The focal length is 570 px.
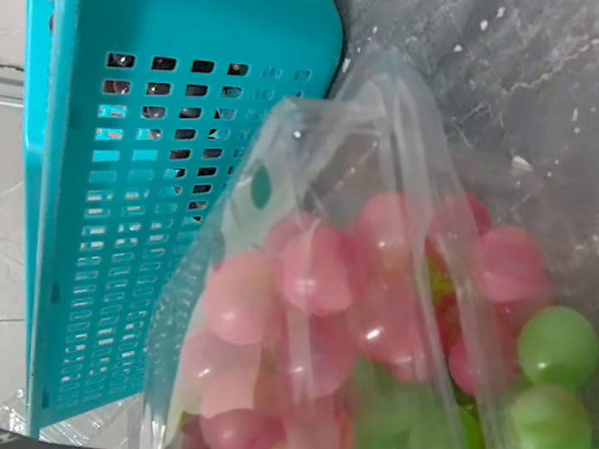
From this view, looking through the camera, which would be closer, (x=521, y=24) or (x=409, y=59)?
(x=521, y=24)

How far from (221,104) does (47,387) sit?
0.640 ft

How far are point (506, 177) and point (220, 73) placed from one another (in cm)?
12.3

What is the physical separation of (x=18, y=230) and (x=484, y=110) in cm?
76.8

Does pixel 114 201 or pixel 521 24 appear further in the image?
pixel 114 201

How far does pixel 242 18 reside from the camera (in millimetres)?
229

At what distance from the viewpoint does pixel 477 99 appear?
0.179m

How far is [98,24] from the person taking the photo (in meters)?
0.206

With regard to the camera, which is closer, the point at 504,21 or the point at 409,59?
the point at 504,21

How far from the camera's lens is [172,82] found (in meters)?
0.234

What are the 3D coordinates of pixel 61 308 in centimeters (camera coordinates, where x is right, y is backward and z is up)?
(-10.3, -30.6, -3.9)

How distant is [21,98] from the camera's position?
88.2cm

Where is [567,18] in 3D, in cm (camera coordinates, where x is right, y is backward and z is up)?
(7.2, -14.5, 5.3)

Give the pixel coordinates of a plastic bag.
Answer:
(377, 140)

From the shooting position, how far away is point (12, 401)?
784 millimetres

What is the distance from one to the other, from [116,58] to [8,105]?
71.7 cm

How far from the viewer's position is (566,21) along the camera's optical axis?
0.477 ft

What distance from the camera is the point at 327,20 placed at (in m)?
0.252
